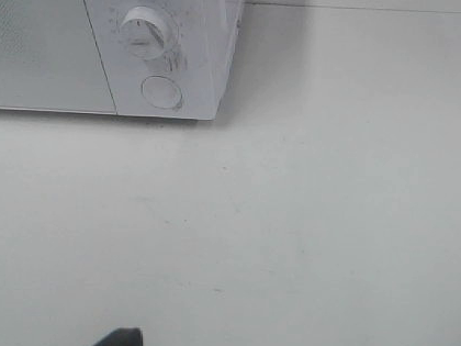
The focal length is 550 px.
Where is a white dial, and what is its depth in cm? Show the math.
Location: (148, 31)
Opposite edges: (137, 55), (160, 8)
Apparent span = sqrt((160 - 137)^2 + (55 - 8)^2) = 52 px
Actual span ≈ 4.0 cm
Distance from the camera = focal length * actual span / apparent span = 550 * 4.0 / 52 = 42.3 cm
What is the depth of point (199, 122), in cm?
54.1
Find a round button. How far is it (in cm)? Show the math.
Location: (161, 91)
Opposite edges: (142, 92), (181, 92)
Apparent span = 181 - 142 = 39 px
Actual span ≈ 3.6 cm
Distance from the camera = focal length * actual span / apparent span = 550 * 3.6 / 39 = 50.8 cm
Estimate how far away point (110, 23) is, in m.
0.44
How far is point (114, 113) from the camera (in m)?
0.52
